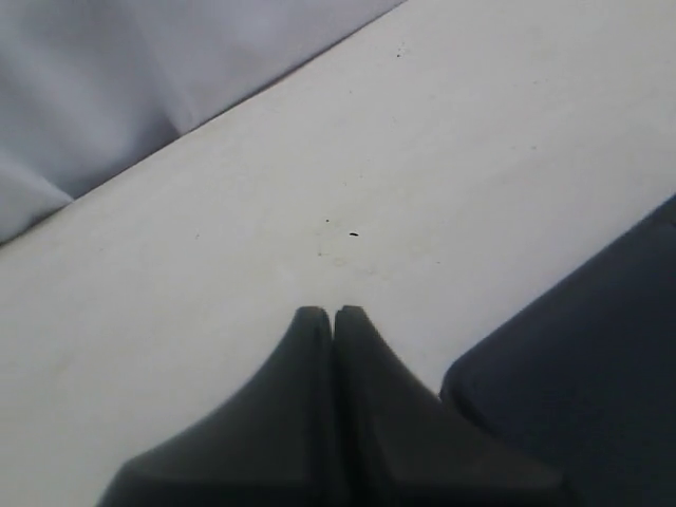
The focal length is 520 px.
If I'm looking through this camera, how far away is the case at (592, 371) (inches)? The depth is 7.4 inches.
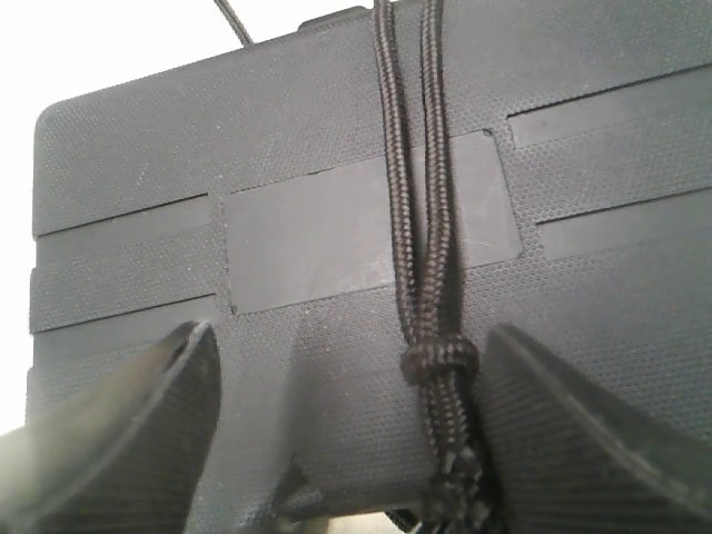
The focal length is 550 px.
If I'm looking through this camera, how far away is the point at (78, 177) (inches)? The depth is 7.8 inches.
